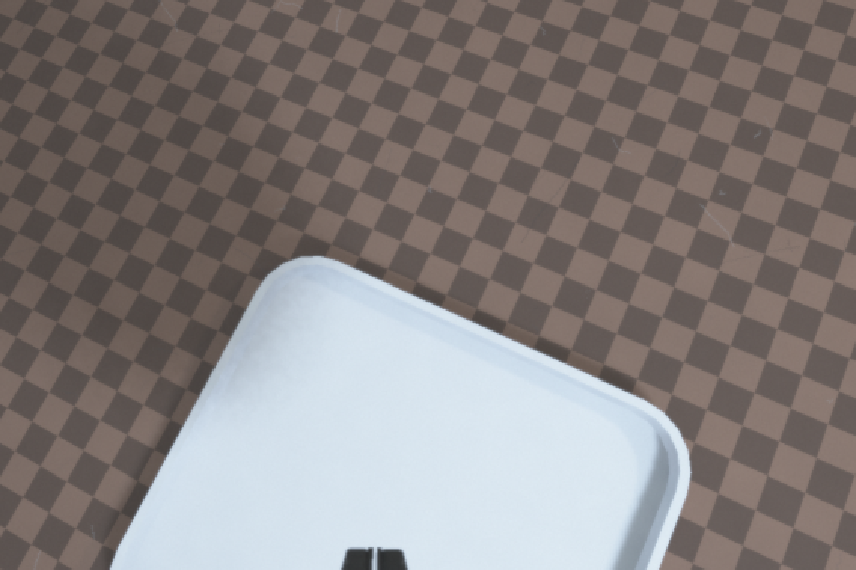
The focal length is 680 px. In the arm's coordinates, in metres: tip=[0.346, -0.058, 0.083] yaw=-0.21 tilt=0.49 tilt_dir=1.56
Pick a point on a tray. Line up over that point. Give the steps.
Tray: at (400, 463)
Where the gripper would land: (404, 519)
Gap right in the image ≈ -0.002 m
Gap up in the image ≈ 0.020 m
Image right, in the arm's axes = (cos(yaw), sin(yaw)) = (cos(-0.21), sin(-0.21)) = (0.978, -0.208)
Image up, in the arm's axes = (-sin(yaw), cos(yaw)) = (0.208, 0.978)
Move = gap right × image right + gap up × image up = -0.002 × (0.978, -0.208) + 0.020 × (0.208, 0.978) = (0.002, 0.020) m
Target = tip + move = (0.346, -0.058) + (0.002, 0.020) = (0.348, -0.038) m
Length of the move = √(0.002² + 0.020²) = 0.02010 m
Lined up to begin with (within 0.02 m)? 0.02010 ≥ 0.02, so no
